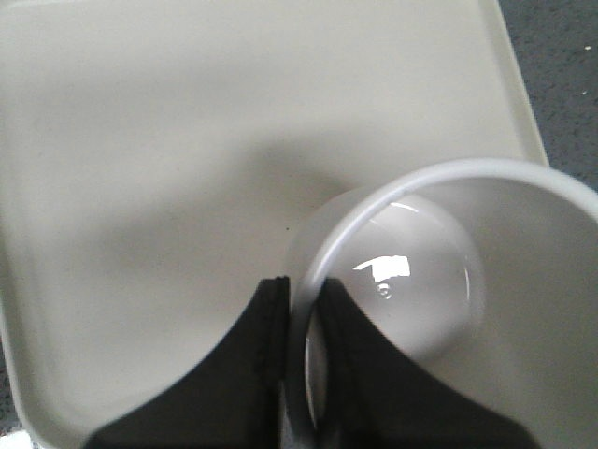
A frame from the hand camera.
Question: Estimate depth: pixel (505,136).
a. 0.091 m
b. 0.293 m
c. 0.524 m
d. 0.164 m
Answer: b

Question: Which is nearer to us in this shot, pixel (78,228) or pixel (405,405)?
a. pixel (405,405)
b. pixel (78,228)
Answer: a

Question: Any idea how far pixel (405,273) is from pixel (420,283)? Use metres.
Answer: 0.007 m

Question: distance from pixel (505,136) to pixel (78,228)?
a. 0.252 m
b. 0.149 m
c. 0.722 m
d. 0.427 m
Answer: a

Question: What distance separates pixel (410,90) from the camera?
a. 0.278 m
b. 0.058 m
c. 0.027 m
d. 0.127 m
Answer: a

